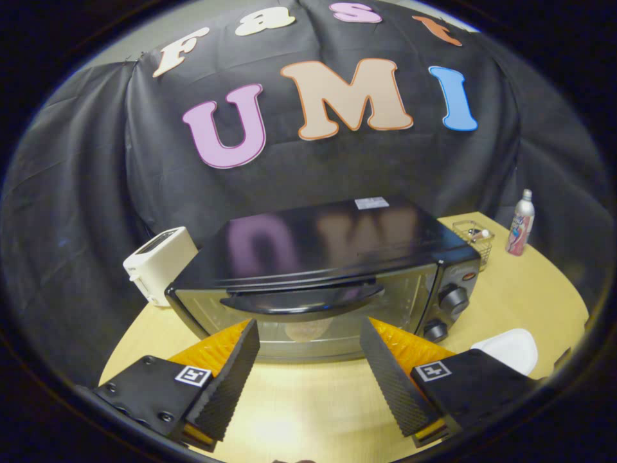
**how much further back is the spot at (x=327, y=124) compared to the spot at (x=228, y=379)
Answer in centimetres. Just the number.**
48.0

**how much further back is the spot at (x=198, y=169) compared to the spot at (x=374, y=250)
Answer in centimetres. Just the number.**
42.3

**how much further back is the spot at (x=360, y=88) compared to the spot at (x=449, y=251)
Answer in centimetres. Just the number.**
31.2

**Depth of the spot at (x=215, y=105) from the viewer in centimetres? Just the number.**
51.8

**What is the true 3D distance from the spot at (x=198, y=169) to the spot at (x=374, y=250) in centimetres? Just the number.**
66.4

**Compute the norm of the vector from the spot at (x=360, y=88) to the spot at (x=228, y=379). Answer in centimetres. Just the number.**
73.4

